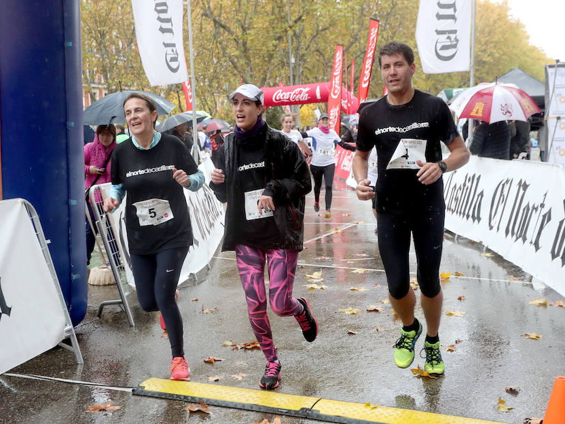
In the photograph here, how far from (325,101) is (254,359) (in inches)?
1131

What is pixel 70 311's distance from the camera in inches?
223

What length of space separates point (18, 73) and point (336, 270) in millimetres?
4669

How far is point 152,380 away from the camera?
4625 mm

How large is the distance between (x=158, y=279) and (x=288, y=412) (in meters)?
1.41

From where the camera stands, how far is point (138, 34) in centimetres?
1140

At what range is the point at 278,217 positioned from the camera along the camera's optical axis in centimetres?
441

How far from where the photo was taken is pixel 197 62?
44.3 meters

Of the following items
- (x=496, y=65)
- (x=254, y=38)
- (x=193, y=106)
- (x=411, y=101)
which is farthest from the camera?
(x=496, y=65)

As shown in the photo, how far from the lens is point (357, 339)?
18.0 feet

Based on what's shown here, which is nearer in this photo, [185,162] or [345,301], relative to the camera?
[185,162]

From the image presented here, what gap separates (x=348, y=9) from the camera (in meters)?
35.0

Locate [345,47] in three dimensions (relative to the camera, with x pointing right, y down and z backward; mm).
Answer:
(4562, -11965, -46936)

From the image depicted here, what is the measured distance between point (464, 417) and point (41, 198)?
12.3 feet

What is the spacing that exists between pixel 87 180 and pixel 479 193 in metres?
5.84

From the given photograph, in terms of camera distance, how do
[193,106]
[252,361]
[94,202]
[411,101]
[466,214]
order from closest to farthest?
1. [411,101]
2. [252,361]
3. [94,202]
4. [466,214]
5. [193,106]

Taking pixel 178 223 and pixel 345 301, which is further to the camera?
pixel 345 301

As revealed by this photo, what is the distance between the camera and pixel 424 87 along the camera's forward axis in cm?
5980

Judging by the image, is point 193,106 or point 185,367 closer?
point 185,367

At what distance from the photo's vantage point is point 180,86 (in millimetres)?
46661

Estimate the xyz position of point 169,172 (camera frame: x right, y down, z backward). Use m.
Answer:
(-0.84, -0.30, -4.80)

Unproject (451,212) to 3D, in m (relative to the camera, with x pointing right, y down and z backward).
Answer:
(2.98, 0.01, -11.44)

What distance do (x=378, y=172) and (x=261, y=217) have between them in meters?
0.88
